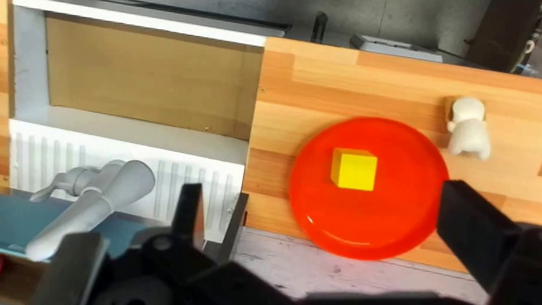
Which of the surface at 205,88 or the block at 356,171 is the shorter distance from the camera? The block at 356,171
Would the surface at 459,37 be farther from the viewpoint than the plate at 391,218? Yep
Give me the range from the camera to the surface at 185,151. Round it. 58cm
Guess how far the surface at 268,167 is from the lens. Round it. 56cm
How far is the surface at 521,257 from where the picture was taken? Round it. 11cm
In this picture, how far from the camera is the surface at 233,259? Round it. 54cm
